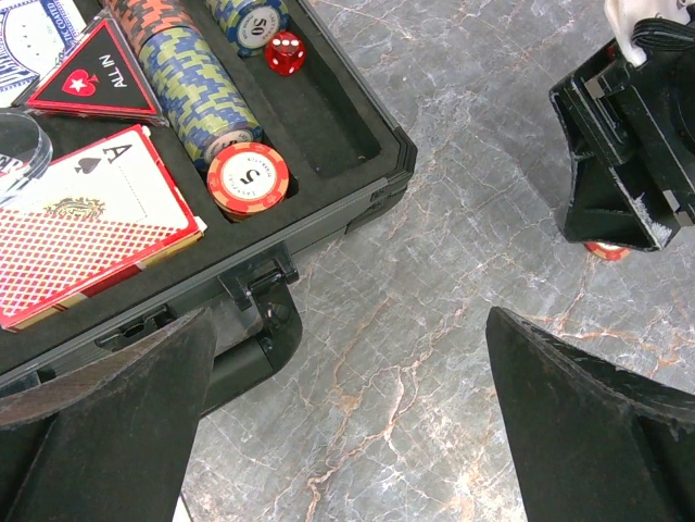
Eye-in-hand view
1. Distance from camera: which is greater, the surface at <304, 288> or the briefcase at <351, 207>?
The surface at <304, 288>
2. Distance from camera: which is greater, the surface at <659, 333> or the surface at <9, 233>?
The surface at <659, 333>
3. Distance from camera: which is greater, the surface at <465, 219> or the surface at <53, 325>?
The surface at <465, 219>
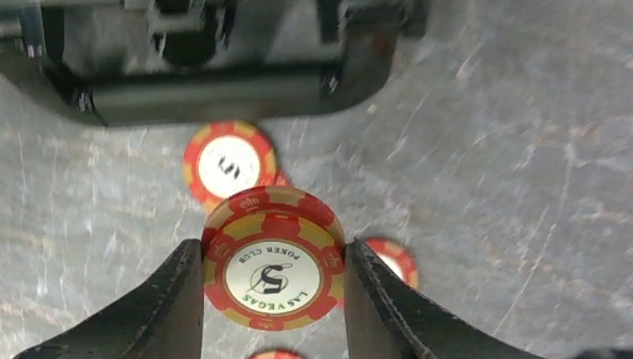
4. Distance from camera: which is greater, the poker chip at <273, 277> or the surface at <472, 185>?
The surface at <472, 185>
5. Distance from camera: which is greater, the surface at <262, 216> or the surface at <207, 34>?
The surface at <207, 34>
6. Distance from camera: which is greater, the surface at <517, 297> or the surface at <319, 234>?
The surface at <517, 297>
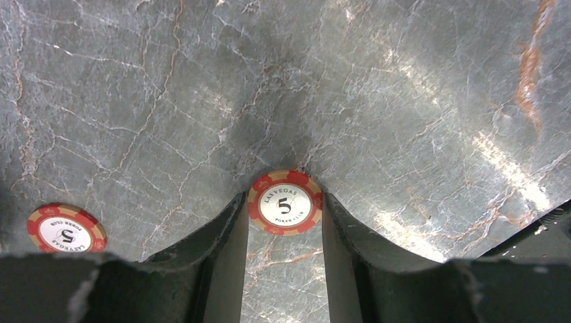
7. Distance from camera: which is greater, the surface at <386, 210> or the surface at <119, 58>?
The surface at <386, 210>
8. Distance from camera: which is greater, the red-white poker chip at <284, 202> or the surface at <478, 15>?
The red-white poker chip at <284, 202>
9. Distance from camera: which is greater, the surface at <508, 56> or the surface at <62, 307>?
The surface at <508, 56>
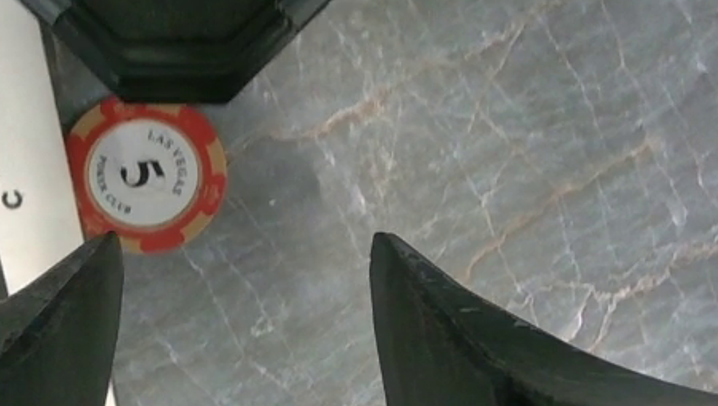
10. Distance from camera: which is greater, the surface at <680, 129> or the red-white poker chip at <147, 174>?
The surface at <680, 129>
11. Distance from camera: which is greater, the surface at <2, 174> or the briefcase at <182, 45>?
The surface at <2, 174>
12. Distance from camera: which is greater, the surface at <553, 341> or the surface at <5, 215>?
The surface at <5, 215>
